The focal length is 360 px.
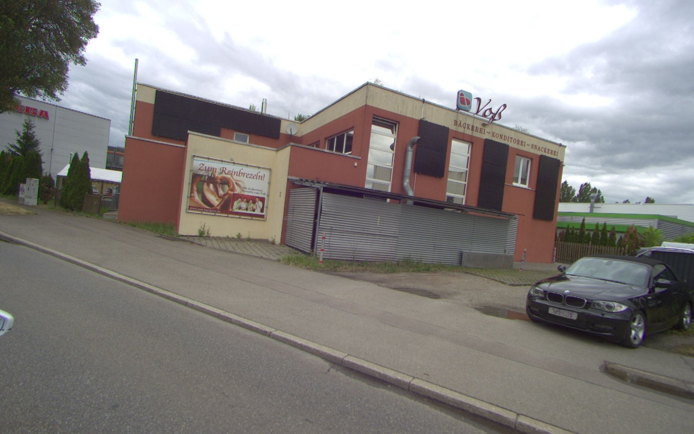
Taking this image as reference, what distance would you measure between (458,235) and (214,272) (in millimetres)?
9260

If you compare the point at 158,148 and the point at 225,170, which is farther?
the point at 158,148

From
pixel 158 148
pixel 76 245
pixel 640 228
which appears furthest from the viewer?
pixel 640 228

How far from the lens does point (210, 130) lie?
20414 mm

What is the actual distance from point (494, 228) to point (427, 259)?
3535mm

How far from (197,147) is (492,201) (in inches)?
562

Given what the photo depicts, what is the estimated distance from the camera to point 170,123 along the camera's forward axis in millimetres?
19433

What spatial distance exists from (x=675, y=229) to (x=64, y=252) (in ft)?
118

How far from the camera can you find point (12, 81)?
1583 centimetres

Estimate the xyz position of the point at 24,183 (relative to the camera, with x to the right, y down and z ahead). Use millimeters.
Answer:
(-22376, -2876, 24585)

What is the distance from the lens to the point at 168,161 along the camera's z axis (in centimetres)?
1744

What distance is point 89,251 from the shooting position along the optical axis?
928cm

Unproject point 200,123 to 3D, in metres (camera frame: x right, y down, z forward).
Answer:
(-8.32, -5.57, 20.10)

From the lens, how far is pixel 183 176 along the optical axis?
1585 centimetres

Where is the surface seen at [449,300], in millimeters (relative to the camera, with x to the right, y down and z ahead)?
(2288, 1590, 8061)

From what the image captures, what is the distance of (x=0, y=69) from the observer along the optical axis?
15.6m

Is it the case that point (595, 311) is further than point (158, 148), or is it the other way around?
point (158, 148)

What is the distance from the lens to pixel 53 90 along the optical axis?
23.5 m

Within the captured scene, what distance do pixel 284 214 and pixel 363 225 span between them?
11.5 feet

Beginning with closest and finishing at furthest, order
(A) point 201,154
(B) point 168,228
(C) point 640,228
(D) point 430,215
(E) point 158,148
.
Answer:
(D) point 430,215
(A) point 201,154
(B) point 168,228
(E) point 158,148
(C) point 640,228

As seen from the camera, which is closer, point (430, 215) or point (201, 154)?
point (430, 215)

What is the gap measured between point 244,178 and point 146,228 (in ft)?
16.0

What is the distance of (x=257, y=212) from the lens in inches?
601
